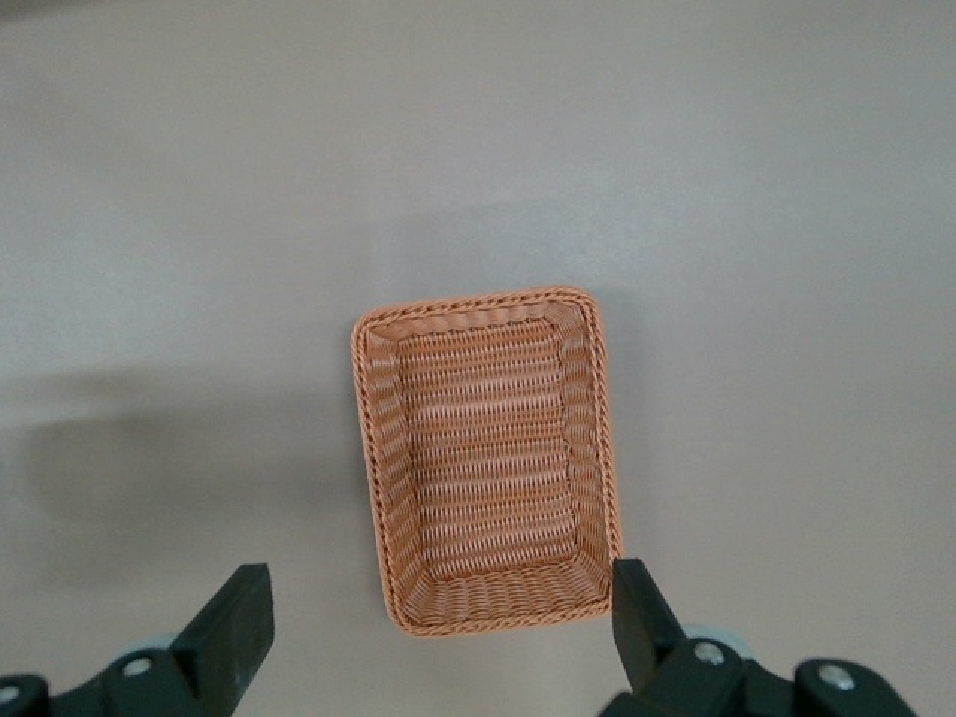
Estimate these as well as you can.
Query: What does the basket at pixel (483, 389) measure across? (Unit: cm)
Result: Approximately 24.3 centimetres
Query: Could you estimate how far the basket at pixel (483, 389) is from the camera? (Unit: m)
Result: Approximately 0.621 metres
